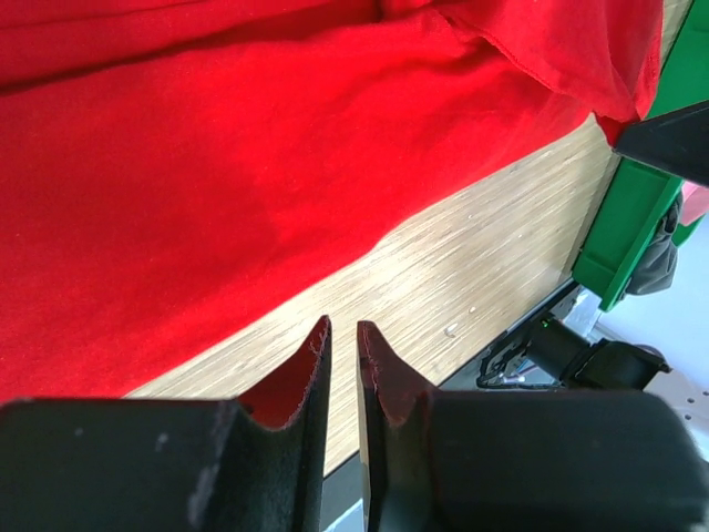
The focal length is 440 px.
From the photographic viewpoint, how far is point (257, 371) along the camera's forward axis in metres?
0.250

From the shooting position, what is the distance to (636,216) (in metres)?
0.455

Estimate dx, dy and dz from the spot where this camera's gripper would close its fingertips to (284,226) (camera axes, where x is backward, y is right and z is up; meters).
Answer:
(-0.033, -0.027, 0.036)

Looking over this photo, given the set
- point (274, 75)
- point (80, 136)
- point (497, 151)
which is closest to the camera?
point (80, 136)

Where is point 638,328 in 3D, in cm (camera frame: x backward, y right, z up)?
(-78.9, 51.9, -11.0)

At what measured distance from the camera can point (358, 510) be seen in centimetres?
50.4

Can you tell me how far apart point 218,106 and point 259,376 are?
0.526 ft

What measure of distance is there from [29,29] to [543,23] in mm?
193

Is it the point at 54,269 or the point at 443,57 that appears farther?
the point at 443,57

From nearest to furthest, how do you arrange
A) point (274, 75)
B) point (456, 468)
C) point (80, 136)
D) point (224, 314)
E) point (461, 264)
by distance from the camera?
point (456, 468) < point (80, 136) < point (274, 75) < point (224, 314) < point (461, 264)

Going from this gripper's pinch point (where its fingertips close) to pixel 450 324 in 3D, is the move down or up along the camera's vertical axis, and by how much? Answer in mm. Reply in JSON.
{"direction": "down", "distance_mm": 33}

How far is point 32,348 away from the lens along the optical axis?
0.144m

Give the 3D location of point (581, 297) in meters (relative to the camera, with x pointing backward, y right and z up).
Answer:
(-0.634, 0.331, -0.043)

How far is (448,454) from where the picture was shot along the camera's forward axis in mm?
32

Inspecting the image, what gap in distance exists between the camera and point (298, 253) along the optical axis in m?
0.190

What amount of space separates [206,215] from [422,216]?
0.486ft

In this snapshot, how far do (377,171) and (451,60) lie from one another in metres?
0.059

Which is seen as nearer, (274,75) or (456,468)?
(456,468)

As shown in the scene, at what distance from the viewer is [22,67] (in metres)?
0.110

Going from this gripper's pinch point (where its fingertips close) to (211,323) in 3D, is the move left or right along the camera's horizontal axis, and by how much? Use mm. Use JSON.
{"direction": "left", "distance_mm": 56}

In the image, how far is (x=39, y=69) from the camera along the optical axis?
4.43 inches

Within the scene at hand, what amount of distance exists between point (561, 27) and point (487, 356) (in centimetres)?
38.1

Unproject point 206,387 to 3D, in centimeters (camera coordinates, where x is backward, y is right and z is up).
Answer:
(-22.9, -7.9, -6.3)

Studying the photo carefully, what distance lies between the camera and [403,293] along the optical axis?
1.020ft

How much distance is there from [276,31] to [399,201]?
0.093 m

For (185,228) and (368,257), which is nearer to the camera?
(185,228)

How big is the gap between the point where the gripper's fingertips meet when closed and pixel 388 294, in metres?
0.151
